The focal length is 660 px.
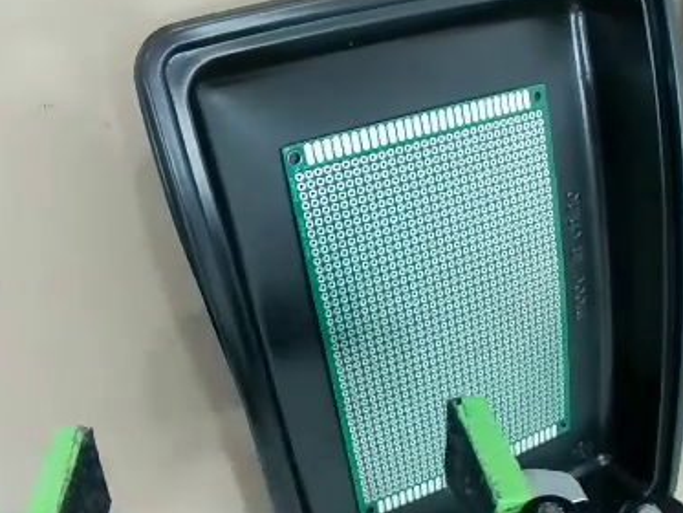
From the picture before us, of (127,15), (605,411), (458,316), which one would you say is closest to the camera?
(127,15)

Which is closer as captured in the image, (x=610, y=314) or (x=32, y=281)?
(x=32, y=281)

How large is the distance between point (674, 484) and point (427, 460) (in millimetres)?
95

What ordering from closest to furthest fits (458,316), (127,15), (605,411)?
(127,15) → (458,316) → (605,411)

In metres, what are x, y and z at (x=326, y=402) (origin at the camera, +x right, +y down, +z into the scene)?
(-0.004, 0.040, 0.181)

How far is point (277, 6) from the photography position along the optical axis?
0.122m

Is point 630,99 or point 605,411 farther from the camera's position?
point 605,411

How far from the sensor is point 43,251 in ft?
0.482

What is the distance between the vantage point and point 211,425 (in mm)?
174

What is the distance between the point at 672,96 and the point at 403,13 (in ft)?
0.276

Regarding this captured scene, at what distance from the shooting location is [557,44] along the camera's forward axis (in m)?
0.178

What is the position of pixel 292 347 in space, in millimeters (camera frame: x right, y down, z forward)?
(-13, 24, 173)

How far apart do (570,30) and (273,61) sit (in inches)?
3.53

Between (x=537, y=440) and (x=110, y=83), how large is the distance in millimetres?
175

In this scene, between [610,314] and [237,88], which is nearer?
[237,88]

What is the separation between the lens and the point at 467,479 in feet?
0.417

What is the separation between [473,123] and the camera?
17.6 cm

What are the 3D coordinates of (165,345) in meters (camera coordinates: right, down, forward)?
(-0.045, 0.023, 0.164)

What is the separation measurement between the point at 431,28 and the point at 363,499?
0.451 feet

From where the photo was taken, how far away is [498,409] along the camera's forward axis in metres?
0.205

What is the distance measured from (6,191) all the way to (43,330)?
3.6cm

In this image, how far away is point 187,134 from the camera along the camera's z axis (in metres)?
0.123

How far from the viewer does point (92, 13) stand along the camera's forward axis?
0.137 meters
